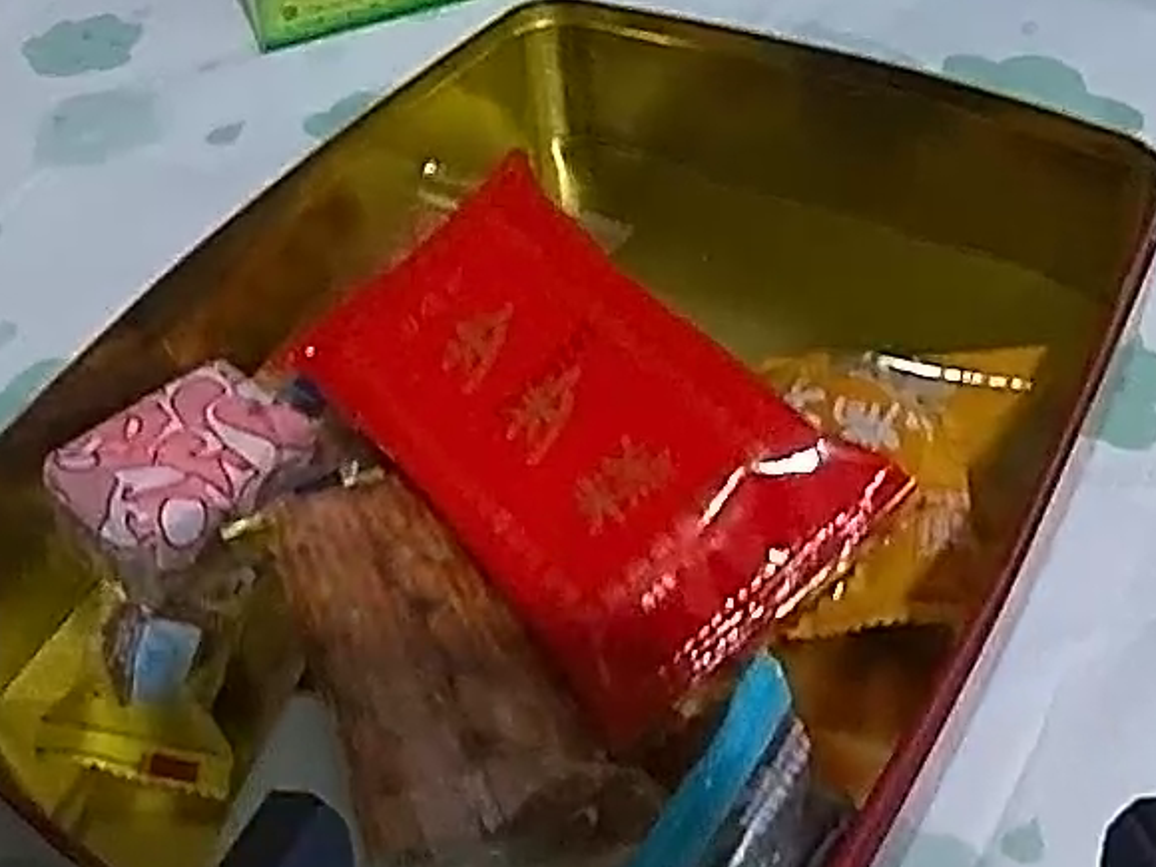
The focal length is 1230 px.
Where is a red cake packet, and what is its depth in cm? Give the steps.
Location: (626, 485)
Edges: (465, 543), (706, 337)
Span in the image = sqrt((706 - 465)^2 + (543 - 337)^2) = 317 px
Actual span ≈ 5.1 cm
Distance from the camera = focal length * actual span / span in the image = 1230 * 5.1 / 317 = 19.8 cm
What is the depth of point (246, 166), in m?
0.349
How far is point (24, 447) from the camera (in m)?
0.209
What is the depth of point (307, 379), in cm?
23.8
